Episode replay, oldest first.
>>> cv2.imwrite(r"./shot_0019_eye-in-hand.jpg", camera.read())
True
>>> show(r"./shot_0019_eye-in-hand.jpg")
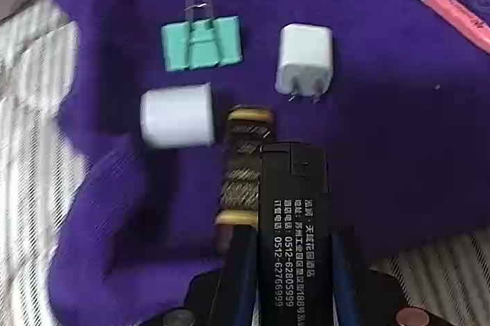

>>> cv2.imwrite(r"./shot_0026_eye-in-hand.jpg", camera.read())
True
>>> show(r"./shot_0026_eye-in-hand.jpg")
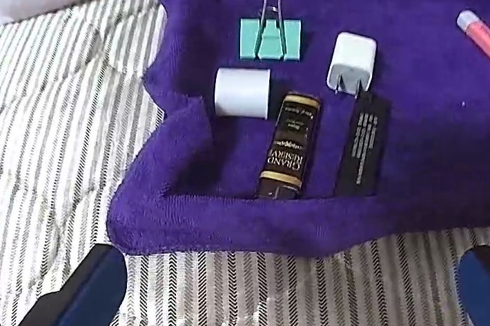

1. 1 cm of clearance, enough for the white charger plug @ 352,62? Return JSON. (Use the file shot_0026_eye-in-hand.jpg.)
{"estimate": false}
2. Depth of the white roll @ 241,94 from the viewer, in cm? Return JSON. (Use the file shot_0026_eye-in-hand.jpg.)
{"estimate_cm": 24.2}
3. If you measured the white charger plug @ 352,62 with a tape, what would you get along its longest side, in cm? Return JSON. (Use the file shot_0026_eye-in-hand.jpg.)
{"estimate_cm": 3.9}
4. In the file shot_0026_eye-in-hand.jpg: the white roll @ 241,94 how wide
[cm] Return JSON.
{"estimate_cm": 3.2}
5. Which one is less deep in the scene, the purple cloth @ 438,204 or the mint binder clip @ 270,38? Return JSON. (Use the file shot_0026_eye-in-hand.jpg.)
{"estimate": "purple cloth"}
